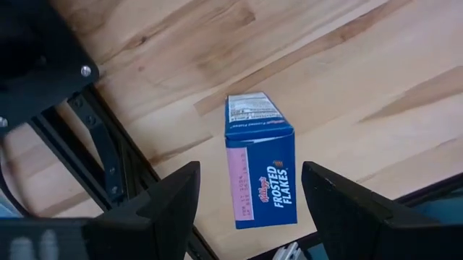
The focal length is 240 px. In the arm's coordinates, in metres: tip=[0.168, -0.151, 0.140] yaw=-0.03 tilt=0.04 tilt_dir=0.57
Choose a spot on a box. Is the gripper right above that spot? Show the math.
Box: pixel (259, 131)
Spot straight below the gripper: (248, 145)
Gap right in the image ~ 0.007 m
Gap up in the image ~ 0.008 m
Image right, in the arm's axes = (cos(yaw), sin(yaw)) = (cos(-0.03), sin(-0.03)) = (1.000, -0.030)
Image up, in the arm's axes = (-sin(yaw), cos(yaw)) = (0.030, 1.000)
Move = gap right * image right + gap up * image up = 0.007 * (1.000, -0.030) + 0.008 * (0.030, 1.000) = (0.007, 0.008) m
Goal = tip + move = (0.168, -0.151) + (0.007, 0.008) = (0.175, -0.143) m
Length of the move = sqrt(0.007**2 + 0.008**2) = 0.011 m
Lined up (within 0.02 m)? 0.011 < 0.02, so yes
